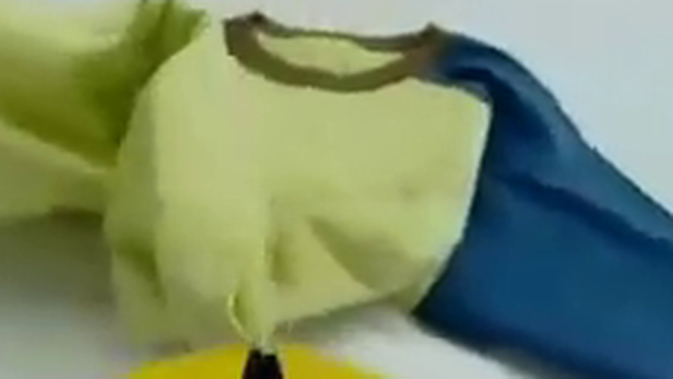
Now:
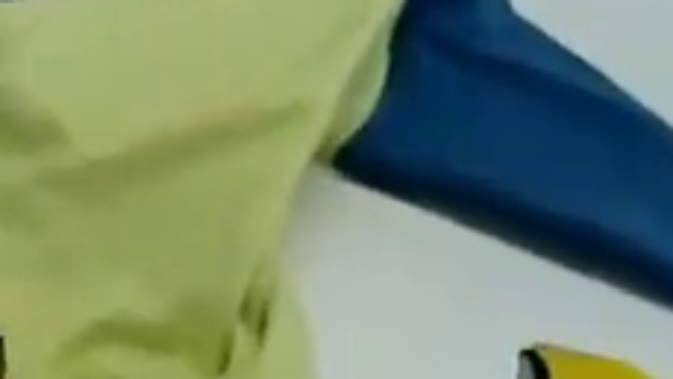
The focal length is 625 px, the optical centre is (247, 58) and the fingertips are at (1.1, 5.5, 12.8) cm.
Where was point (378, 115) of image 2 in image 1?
[459, 259]
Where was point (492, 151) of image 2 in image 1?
[568, 298]
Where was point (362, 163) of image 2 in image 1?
[444, 311]
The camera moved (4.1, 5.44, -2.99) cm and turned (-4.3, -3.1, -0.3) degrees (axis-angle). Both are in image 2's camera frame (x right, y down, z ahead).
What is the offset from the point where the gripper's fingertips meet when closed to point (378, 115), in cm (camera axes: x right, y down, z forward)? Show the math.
In image 1: (459, 259)
Lens distortion: too large to triangulate
Depth: about 26.6 cm
Right of the camera = (x - centre x) * depth / focal length = (378 - 247) * 26.6 / 625 = 5.6 cm
Down from the camera = (y - centre y) * depth / focal length = (115 - 58) * 26.6 / 625 = 2.4 cm
Offset = (right, down, depth) - fingertips = (5.6, 2.4, 26.6) - (1.1, 5.5, 12.8) = (4.5, -3.1, 13.8) cm
Between the fingers? no
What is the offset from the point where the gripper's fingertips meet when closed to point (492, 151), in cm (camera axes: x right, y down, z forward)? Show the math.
In image 1: (568, 298)
Lens distortion: too large to triangulate
Depth: about 23.9 cm
Right of the camera: about 10.0 cm
Down from the camera: about 3.8 cm
Offset = (right, down, depth) - fingertips = (10.0, 3.8, 23.9) - (1.1, 5.5, 12.8) = (8.9, -1.7, 11.1) cm
Between the fingers? no
